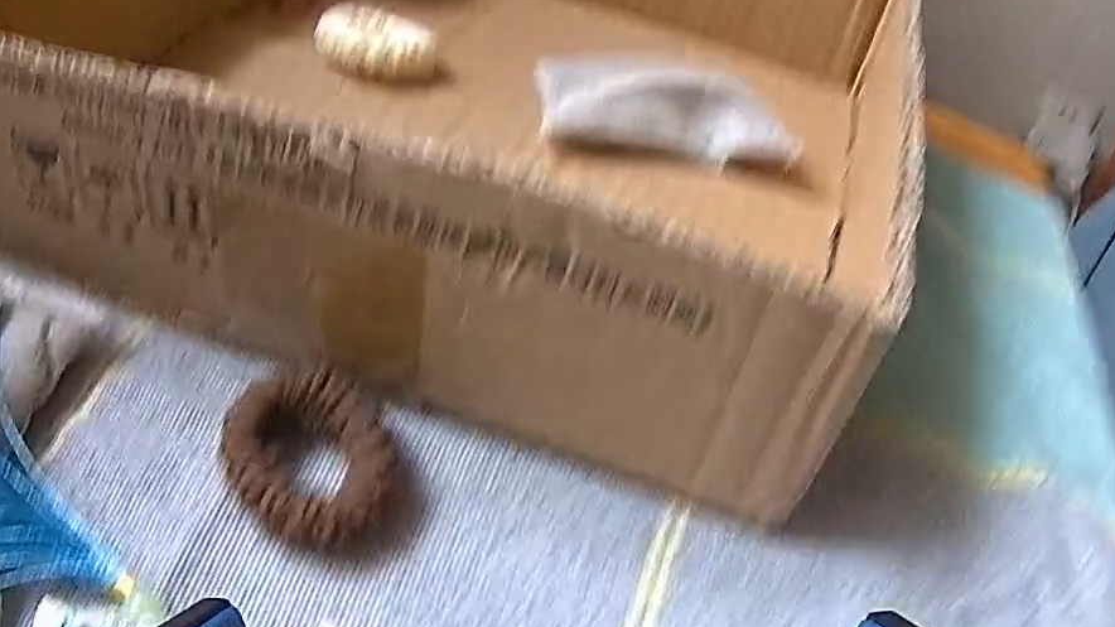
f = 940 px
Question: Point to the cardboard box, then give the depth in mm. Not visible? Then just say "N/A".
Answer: column 457, row 276, 204 millimetres

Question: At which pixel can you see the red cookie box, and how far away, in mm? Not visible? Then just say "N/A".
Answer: N/A

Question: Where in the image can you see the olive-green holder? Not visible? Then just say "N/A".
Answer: N/A

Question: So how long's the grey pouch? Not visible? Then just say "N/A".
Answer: 86 millimetres

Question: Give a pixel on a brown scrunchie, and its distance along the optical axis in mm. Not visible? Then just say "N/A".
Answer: column 310, row 458, 229 millimetres

